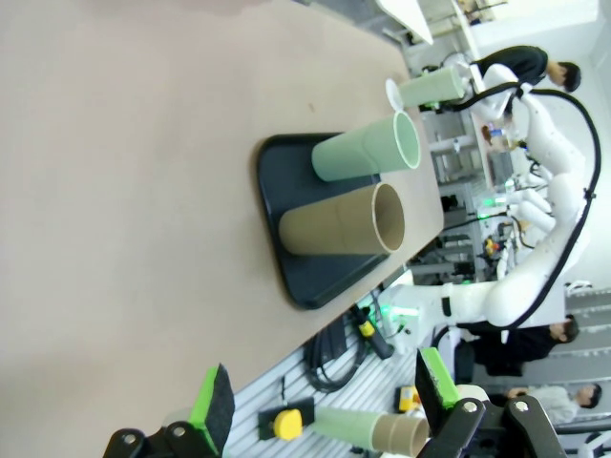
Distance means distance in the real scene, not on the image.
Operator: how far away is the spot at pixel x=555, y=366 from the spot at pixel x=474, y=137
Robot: approx 287.8 cm
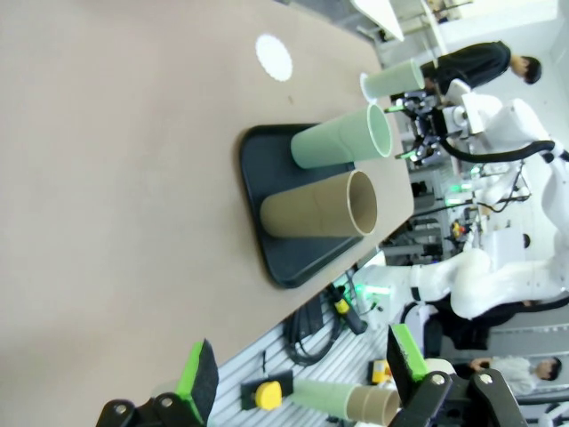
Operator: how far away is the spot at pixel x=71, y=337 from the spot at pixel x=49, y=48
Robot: approx 31.5 cm
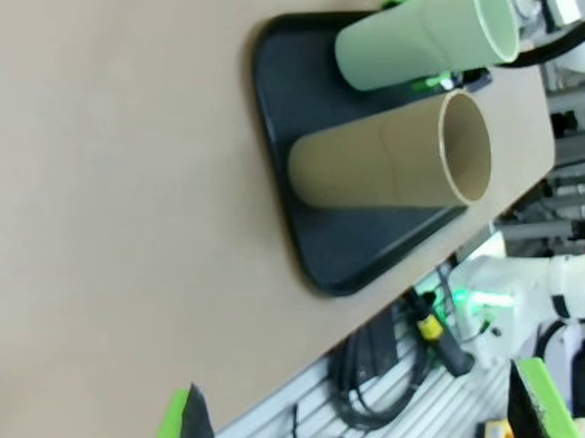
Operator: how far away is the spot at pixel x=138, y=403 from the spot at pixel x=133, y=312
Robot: approx 6.5 cm
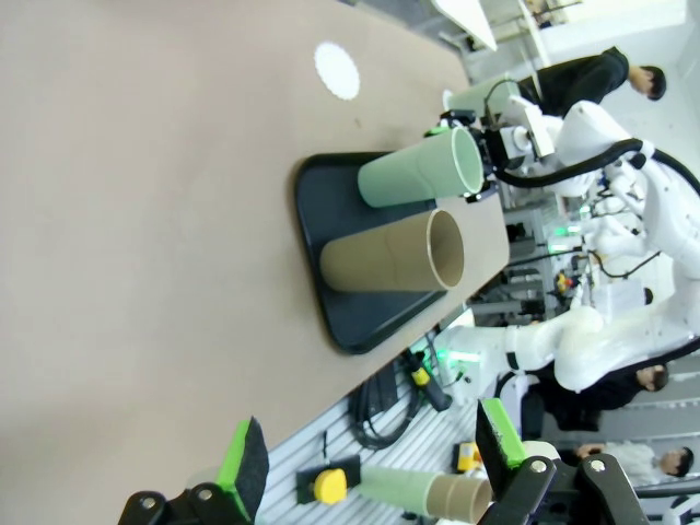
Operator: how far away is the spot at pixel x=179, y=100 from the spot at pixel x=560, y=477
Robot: approx 42.3 cm
